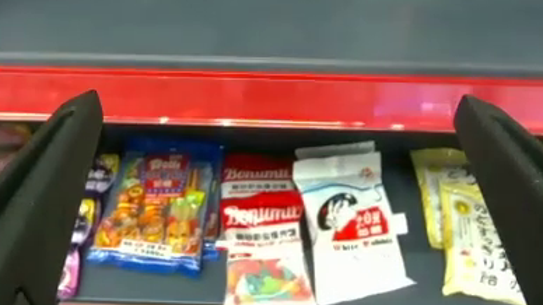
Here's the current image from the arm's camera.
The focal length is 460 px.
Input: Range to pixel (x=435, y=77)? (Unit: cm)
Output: It's roughly 33.7cm from the lens.
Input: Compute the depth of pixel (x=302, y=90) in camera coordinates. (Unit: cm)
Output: That's 33.6cm.
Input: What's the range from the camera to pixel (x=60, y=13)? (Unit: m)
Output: Maybe 0.375m.
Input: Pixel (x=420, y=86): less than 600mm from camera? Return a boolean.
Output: True
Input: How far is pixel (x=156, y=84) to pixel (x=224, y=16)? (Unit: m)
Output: Estimated: 0.092m.
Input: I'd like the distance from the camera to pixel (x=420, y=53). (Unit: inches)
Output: Its depth is about 13.6in.
